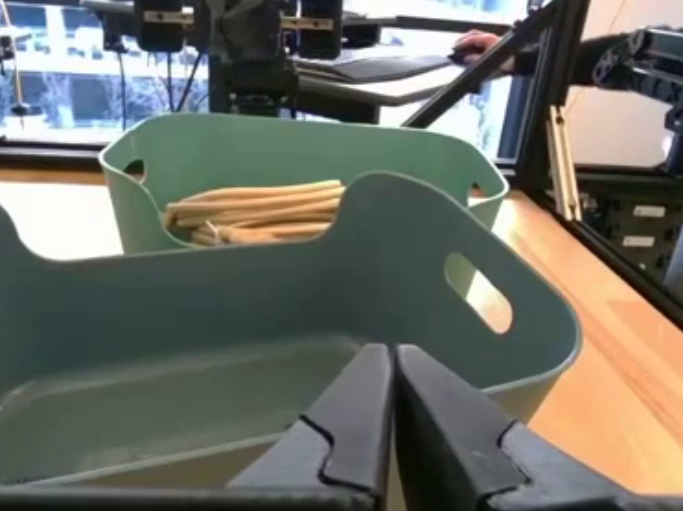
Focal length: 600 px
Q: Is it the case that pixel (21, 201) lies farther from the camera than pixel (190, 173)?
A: yes
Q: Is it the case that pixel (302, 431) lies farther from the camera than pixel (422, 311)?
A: no
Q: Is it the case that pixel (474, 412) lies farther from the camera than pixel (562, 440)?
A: no
